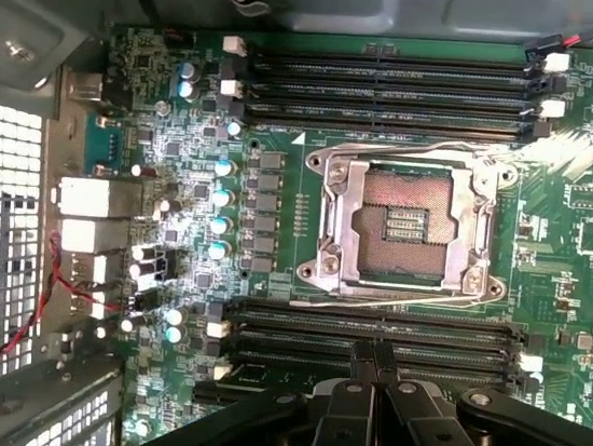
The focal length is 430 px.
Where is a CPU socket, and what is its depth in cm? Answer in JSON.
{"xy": [408, 213], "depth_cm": 20.7}
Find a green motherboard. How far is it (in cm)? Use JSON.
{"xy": [587, 215], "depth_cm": 20.1}
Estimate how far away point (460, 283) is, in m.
0.203
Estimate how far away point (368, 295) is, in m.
0.210
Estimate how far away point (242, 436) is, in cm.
8.8
